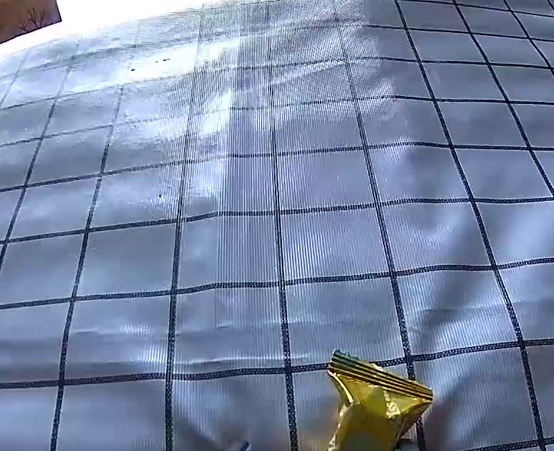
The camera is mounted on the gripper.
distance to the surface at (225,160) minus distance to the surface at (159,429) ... 0.082 metres.
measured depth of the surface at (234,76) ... 0.288 metres.
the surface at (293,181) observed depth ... 0.231 metres.
